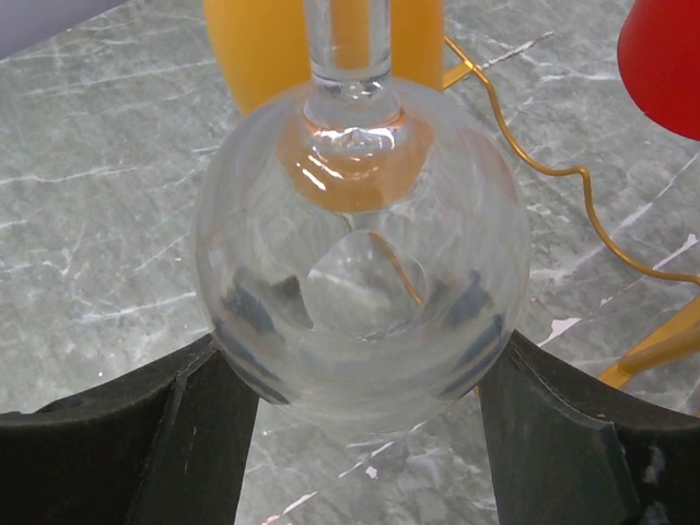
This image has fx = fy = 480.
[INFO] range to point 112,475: 6.8 centimeters
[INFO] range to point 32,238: 41.1 centimeters
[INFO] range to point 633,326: 31.5 centimeters
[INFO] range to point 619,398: 7.7 centimeters
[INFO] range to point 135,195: 41.4 centimeters
